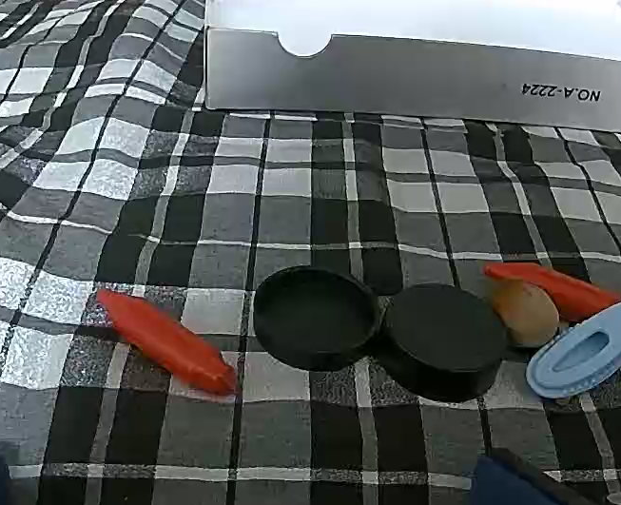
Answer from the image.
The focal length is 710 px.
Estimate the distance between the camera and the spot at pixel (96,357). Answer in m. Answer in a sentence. The spot at pixel (96,357) is at a depth of 0.17 m.
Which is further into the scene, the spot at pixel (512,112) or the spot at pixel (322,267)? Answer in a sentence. Of the spot at pixel (512,112) and the spot at pixel (322,267), the more remote from the camera is the spot at pixel (512,112).
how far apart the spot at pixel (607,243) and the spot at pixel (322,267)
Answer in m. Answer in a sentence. Measured in 3D, the distance from the spot at pixel (607,243) to the spot at pixel (322,267) is 0.10 m.
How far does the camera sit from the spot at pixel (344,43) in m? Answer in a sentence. Looking through the camera, the spot at pixel (344,43) is about 0.27 m away.
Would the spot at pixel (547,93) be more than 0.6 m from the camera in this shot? No
